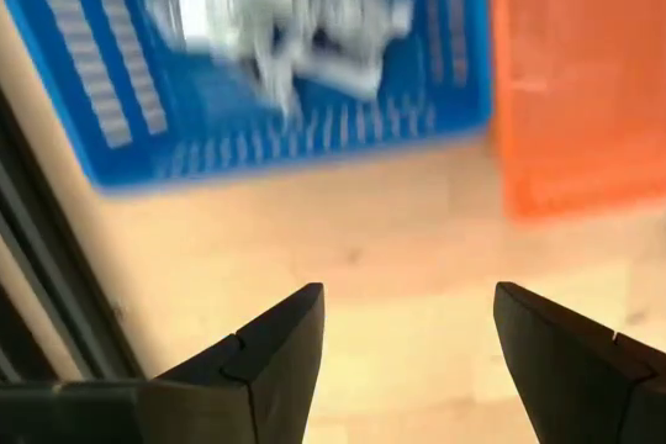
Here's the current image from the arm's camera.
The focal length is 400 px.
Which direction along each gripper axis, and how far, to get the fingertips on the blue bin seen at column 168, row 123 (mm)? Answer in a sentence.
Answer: Using the gripper's own axes, the move from the fingertips to the blue bin seen at column 168, row 123 is 106 mm to the left, 37 mm up and 95 mm forward.
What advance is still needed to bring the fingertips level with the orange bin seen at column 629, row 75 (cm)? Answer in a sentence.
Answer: To be level with the orange bin seen at column 629, row 75, the gripper must still advance 10.5 cm.
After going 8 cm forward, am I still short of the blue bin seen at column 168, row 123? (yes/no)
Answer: yes
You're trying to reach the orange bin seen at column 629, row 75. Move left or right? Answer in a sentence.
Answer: The lateral correction needed for the orange bin seen at column 629, row 75 is to the right.
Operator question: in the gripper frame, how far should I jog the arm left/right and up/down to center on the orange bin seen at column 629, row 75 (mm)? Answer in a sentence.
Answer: To line the gripper up with the orange bin seen at column 629, row 75 in its own frame, it should move 112 mm to the right and 58 mm up.
